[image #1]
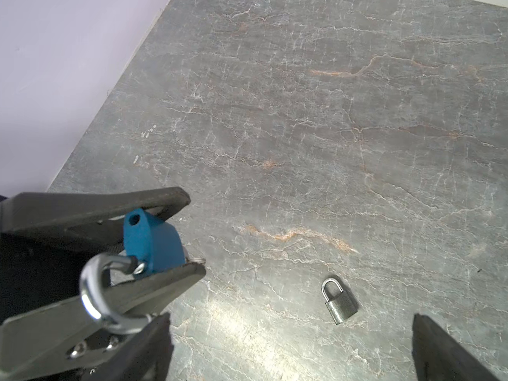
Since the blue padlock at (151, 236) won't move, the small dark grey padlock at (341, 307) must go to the left in the image to meet it.
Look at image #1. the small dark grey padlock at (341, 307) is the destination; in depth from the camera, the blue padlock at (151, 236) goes farther
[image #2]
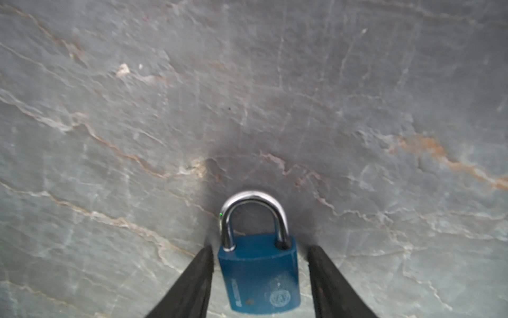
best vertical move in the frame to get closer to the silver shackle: up
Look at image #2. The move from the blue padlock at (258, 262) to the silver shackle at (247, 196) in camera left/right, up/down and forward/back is 5 millimetres left, 29 millimetres up and 1 millimetre forward.
